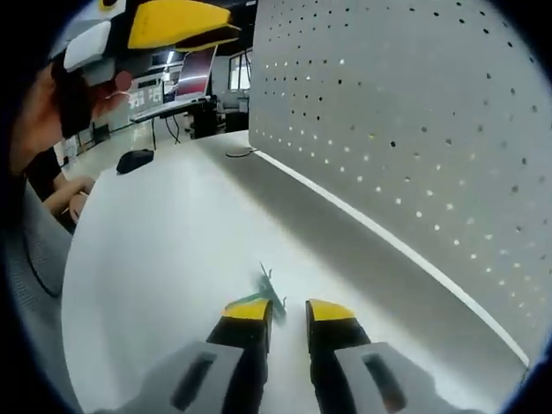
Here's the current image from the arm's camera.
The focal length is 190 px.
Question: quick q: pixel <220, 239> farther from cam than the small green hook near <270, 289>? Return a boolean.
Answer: True

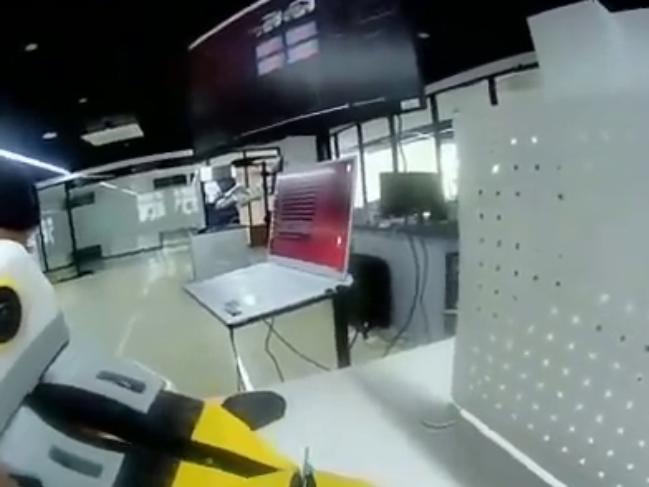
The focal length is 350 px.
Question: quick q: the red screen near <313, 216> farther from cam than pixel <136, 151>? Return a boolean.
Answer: False

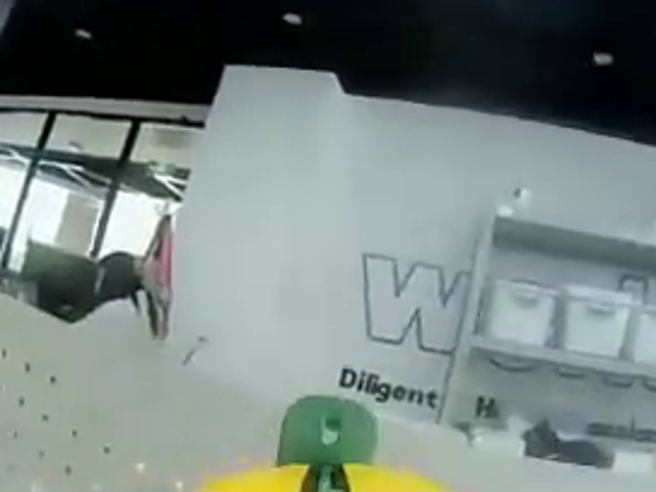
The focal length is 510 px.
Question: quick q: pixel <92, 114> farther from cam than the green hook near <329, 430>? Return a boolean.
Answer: True

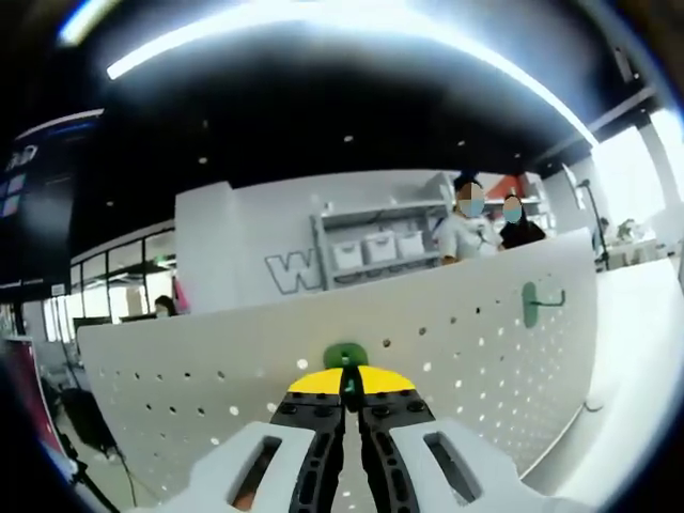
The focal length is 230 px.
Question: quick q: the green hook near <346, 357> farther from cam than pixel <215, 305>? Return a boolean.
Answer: False

